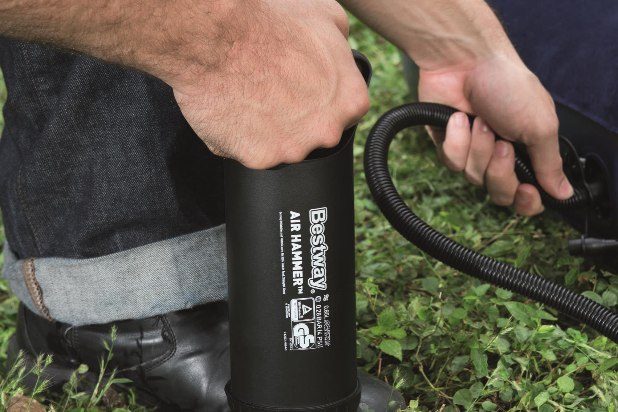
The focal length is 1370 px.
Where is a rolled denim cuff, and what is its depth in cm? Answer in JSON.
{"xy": [123, 279], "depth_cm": 92.6}
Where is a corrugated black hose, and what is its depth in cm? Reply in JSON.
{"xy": [525, 289], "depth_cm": 96.5}
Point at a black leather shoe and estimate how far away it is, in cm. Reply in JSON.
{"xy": [178, 373], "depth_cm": 92.8}
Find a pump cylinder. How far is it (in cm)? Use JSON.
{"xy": [293, 291], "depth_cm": 83.9}
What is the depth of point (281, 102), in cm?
80.6
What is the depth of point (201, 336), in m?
0.939
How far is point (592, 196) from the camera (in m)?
1.039
